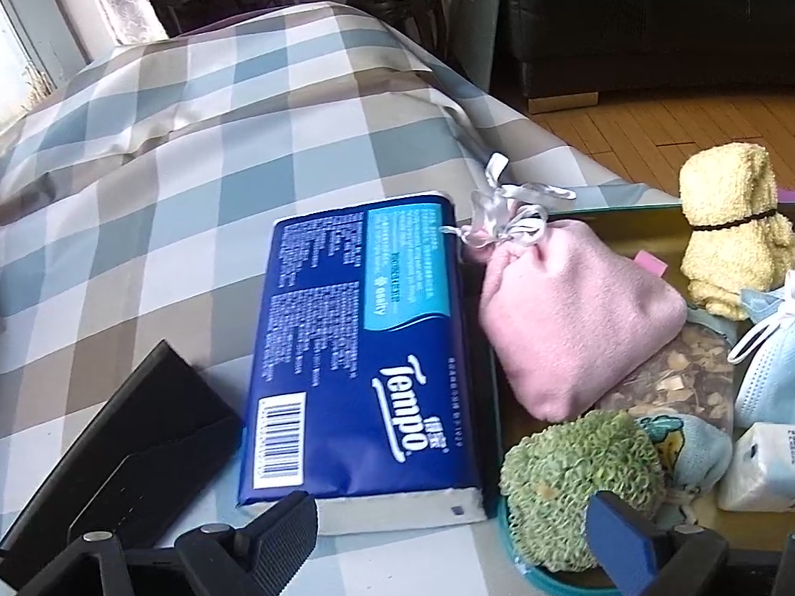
A curtain drawn sideways across the camera's view hides the yellow plush toy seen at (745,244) sooner than the pink fleece pouch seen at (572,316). Was it drawn from the left or right?
Options: left | right
right
Filling the blank in 'the yellow plush toy is to the ___ of the pink fleece pouch', which word makes it true, right or left?
Options: left | right
right
